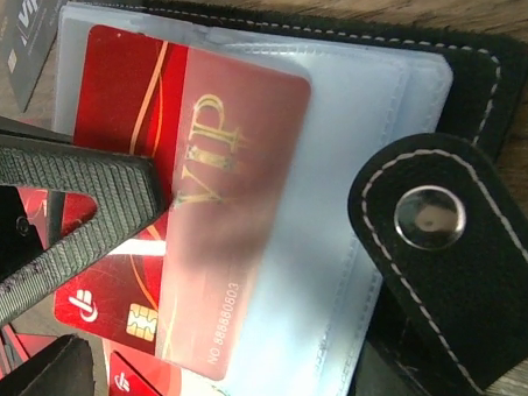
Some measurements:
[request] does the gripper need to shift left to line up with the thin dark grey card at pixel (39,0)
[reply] Yes.
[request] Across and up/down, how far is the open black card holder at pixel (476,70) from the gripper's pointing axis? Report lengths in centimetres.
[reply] right 4.1, then up 5.9
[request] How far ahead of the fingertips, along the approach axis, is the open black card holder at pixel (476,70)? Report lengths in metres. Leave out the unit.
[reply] 0.005
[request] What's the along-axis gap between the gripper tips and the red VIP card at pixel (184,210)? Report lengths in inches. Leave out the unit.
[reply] 1.2
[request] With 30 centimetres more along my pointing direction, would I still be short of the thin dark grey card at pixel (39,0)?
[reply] No.
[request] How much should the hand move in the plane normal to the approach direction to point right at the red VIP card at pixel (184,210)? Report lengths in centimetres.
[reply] left 1.0, then up 2.1
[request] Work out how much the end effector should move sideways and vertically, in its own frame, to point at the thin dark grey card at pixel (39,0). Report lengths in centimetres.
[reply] left 8.4, then up 6.6
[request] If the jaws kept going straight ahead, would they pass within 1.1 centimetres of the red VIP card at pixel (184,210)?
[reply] No.
